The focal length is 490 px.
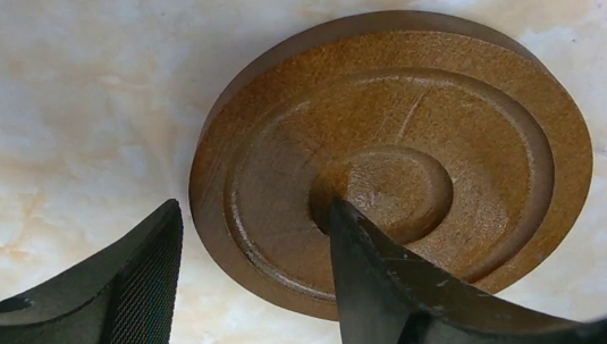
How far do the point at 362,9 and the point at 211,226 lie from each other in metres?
0.076

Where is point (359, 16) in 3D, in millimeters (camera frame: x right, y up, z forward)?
(13, 37, 116)

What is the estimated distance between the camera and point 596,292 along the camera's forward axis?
0.601ft

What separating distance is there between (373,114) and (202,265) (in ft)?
0.286

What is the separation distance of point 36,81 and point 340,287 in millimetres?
98

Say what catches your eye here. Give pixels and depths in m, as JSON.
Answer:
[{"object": "dark brown coaster", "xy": [447, 117], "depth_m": 0.128}]

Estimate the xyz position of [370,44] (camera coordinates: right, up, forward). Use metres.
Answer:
(0.015, 0.030, 0.115)

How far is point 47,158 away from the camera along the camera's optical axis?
0.143 metres

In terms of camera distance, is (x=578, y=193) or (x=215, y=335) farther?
(x=215, y=335)

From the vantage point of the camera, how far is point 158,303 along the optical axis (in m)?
0.108

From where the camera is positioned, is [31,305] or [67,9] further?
[67,9]

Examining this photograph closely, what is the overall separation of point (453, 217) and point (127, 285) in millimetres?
98

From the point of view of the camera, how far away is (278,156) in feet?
0.439

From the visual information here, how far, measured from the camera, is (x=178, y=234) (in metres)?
0.136

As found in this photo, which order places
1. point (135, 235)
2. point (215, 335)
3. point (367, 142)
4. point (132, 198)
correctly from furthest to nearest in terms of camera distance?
point (215, 335)
point (132, 198)
point (367, 142)
point (135, 235)

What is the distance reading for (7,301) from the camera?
3.04 inches

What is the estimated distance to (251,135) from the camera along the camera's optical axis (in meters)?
0.129

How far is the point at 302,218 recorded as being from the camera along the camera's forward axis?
0.487ft
